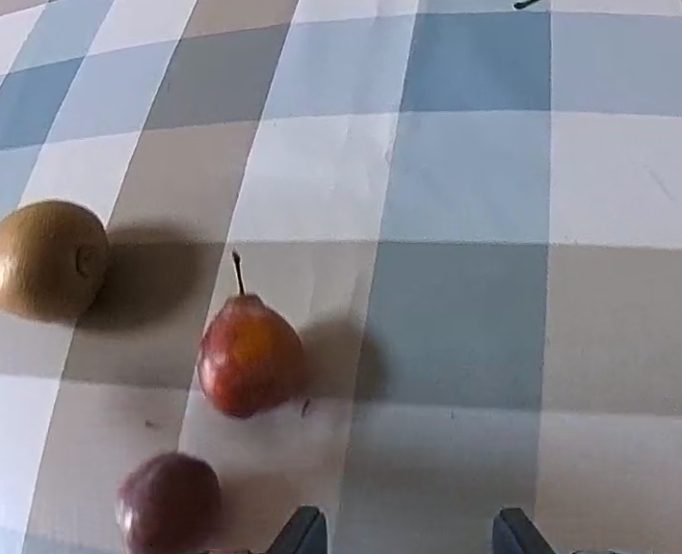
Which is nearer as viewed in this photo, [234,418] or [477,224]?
[234,418]

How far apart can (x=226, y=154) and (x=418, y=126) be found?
0.086 metres

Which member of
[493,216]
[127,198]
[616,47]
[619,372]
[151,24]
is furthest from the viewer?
[151,24]

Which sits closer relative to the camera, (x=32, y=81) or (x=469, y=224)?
(x=469, y=224)

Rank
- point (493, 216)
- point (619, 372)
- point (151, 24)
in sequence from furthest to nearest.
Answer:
point (151, 24)
point (493, 216)
point (619, 372)

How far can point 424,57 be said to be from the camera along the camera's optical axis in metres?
0.316

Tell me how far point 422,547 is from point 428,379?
5.8 cm

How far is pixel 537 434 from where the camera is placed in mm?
224

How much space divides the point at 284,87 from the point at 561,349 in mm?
178

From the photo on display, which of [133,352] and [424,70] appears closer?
[133,352]

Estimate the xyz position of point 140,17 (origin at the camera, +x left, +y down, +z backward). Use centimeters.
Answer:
(11.9, -15.3, -39.2)

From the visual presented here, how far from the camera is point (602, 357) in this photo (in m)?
0.230

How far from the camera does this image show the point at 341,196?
289 millimetres

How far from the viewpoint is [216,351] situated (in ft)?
0.771

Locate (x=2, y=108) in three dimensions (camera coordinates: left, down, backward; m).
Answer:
(0.203, -0.104, -0.390)

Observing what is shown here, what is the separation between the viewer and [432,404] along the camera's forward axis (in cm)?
23.8

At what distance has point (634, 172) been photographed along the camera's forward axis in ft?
0.855

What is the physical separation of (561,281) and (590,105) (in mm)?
85

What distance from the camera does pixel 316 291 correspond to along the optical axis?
0.889ft

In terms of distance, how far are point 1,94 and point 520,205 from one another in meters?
0.318

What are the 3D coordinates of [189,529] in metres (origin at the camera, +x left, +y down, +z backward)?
(0.050, 0.079, -0.217)

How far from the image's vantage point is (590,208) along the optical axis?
25.8 centimetres

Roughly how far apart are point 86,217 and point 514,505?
0.197 metres
